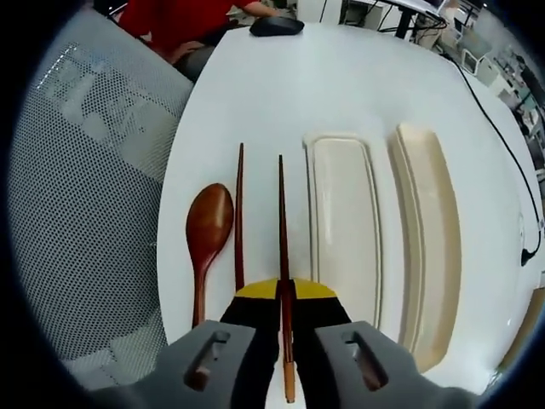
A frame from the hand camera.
Query: Range to the spot at pixel <340, 65>? Measure in meters. Just the number.
Result: 0.186
Query: the depth at the spot at pixel <273, 168>? Measure in meters. Just the number.
Result: 0.149
Query: Farther one, the spot at pixel <377, 292> or the spot at pixel <394, 152>?
Result: spot at pixel <394, 152>
Query: Tell me the distance from the viewpoint to the spot at pixel <148, 260>. Measure in meters. Just the number.
Result: 0.148
Query: Please report how much more distance separates the camera from the spot at pixel <322, 106> than from the spot at pixel <289, 260>. Measure in meters. Just the number.
Result: 0.037
